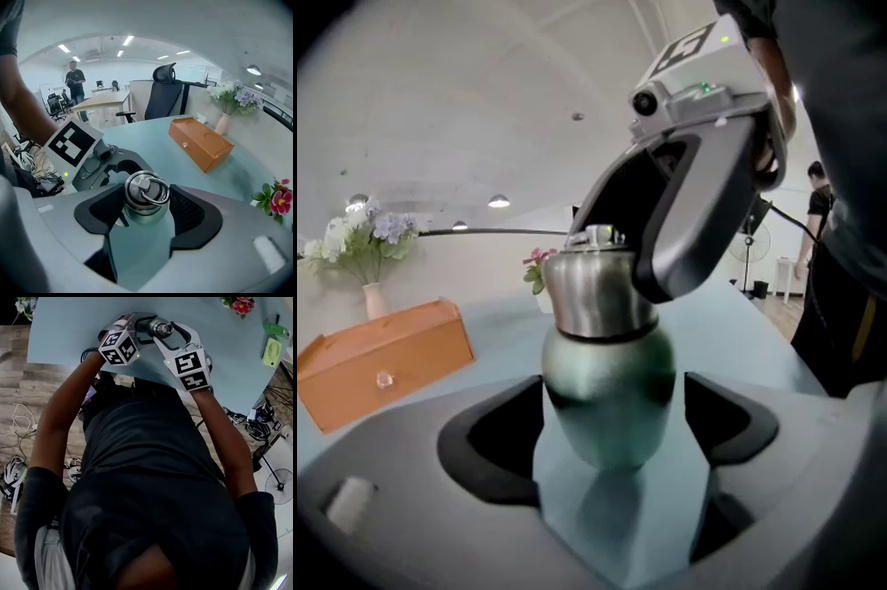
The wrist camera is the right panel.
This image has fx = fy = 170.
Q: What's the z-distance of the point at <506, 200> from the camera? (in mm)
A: Around 4229 mm
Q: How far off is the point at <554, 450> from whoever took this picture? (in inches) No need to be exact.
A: Around 4 in
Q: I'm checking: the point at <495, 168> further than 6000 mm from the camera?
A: No
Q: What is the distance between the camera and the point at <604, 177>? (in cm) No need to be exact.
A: Around 11 cm
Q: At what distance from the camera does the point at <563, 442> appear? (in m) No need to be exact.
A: Around 0.11 m
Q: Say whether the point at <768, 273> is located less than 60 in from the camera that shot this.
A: No
